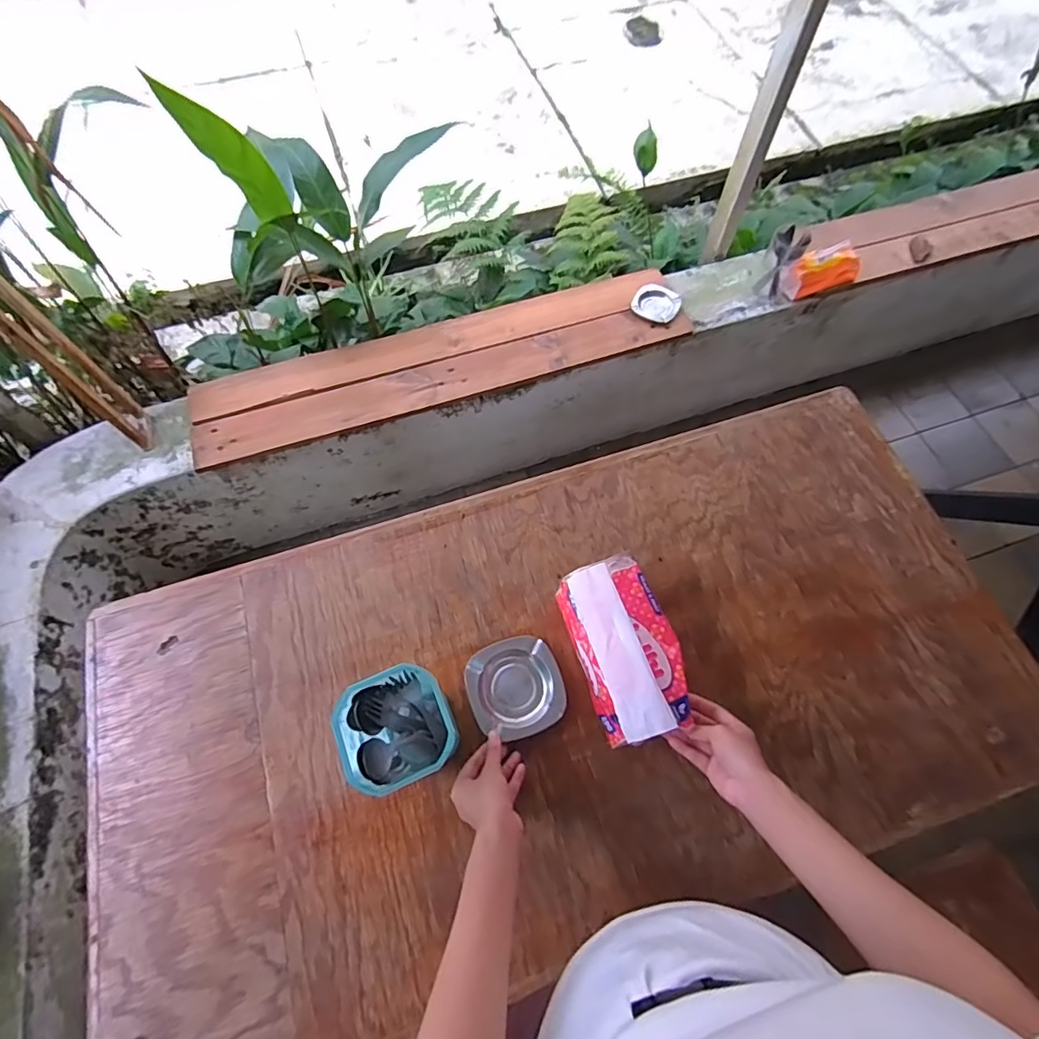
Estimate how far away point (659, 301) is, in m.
1.361
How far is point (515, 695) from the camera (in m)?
0.638
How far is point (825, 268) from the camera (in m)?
1.349
